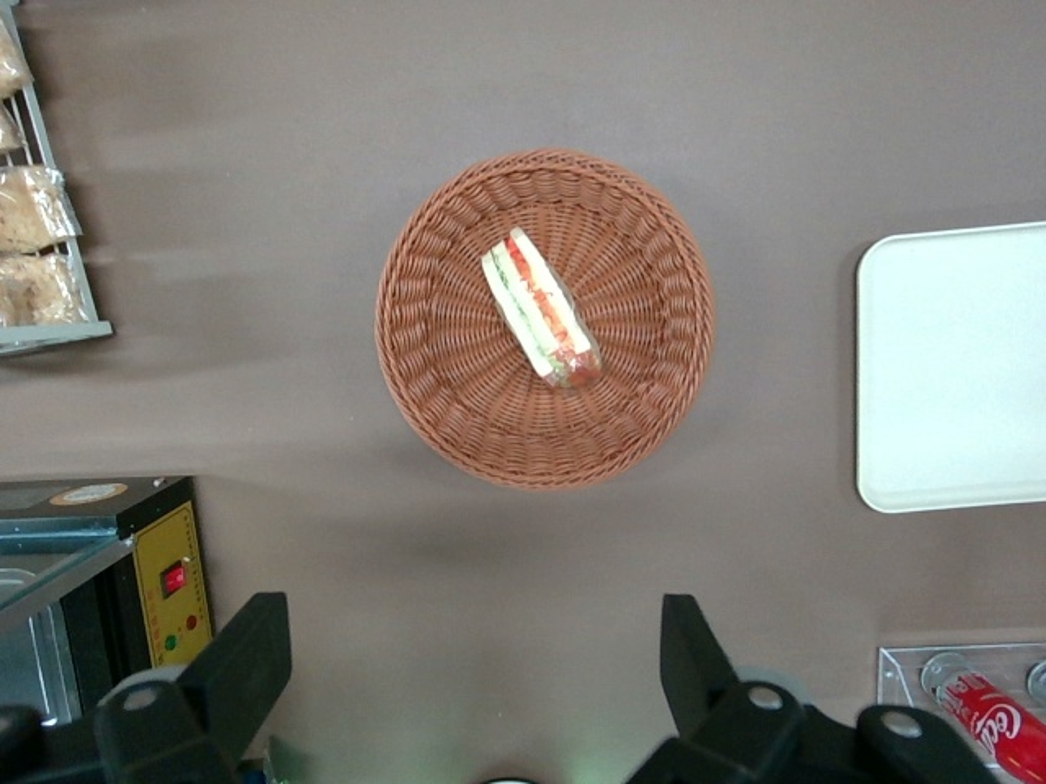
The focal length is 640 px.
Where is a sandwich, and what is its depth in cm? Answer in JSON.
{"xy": [541, 309], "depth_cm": 50.2}
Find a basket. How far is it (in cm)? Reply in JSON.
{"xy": [424, 309], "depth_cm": 58.8}
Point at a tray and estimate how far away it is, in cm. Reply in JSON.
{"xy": [956, 366], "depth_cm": 59.9}
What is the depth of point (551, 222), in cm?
57.6
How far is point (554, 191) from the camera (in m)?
0.558
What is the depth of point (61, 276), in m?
0.569
